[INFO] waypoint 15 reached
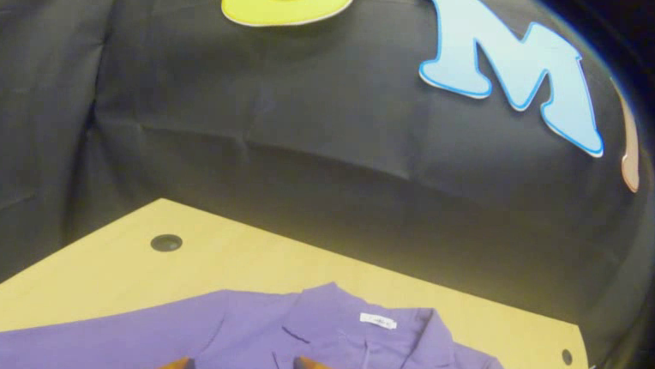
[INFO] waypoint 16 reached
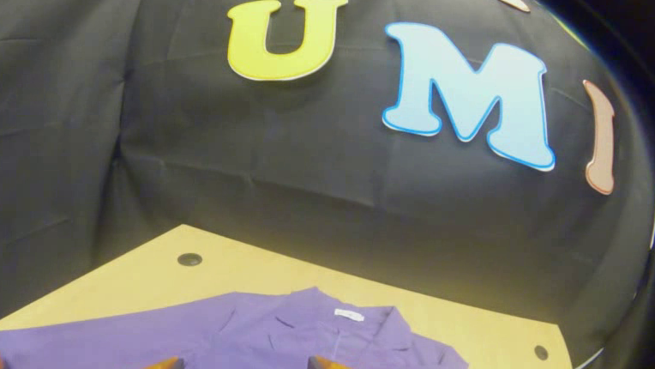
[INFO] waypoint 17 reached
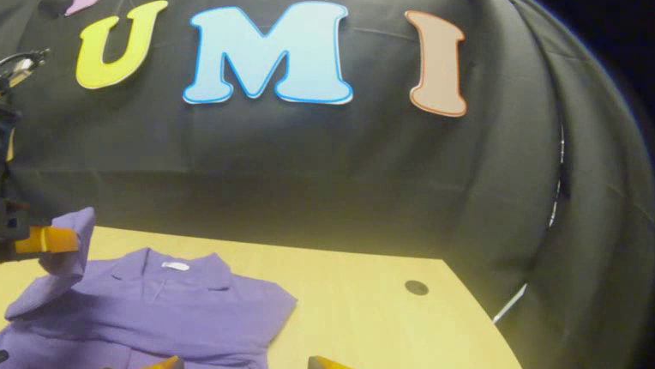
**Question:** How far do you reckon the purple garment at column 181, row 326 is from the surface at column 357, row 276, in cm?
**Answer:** 33.9

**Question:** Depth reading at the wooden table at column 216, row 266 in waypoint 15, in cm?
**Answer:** 35.9

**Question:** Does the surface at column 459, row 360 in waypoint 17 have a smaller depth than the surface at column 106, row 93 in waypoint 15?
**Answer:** yes

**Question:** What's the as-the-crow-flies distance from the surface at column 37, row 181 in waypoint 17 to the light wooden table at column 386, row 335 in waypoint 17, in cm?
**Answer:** 104.3

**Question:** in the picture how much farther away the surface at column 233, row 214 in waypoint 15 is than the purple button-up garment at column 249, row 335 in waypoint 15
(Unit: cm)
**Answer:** 27.0

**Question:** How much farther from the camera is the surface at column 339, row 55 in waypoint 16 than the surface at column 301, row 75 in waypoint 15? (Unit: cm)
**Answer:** 10.1

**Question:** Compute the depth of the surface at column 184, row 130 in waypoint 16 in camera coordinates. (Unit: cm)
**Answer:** 64.2

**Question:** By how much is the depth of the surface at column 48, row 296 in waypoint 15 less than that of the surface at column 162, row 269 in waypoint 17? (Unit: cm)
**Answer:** 21.2

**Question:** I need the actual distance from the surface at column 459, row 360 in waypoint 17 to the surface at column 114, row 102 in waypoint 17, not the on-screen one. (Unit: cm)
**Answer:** 91.8

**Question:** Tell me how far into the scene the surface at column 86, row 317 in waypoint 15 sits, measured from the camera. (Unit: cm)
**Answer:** 18.8

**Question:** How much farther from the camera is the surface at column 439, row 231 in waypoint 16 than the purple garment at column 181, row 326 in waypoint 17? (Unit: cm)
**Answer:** 25.4

